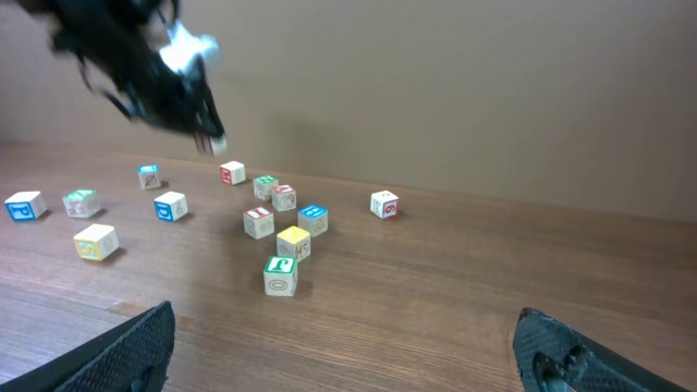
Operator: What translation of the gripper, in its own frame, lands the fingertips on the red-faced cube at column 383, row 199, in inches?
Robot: Right by 2.1 in, down by 5.9 in, forward by 15.6 in.
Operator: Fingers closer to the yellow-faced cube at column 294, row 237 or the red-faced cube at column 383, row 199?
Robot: The yellow-faced cube.
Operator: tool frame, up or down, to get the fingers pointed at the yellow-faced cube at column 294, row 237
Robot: Down.
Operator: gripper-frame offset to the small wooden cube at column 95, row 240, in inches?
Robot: Left by 11.3 in, down by 5.6 in, forward by 10.6 in.
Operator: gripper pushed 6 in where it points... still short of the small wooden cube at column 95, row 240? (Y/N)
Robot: Y.
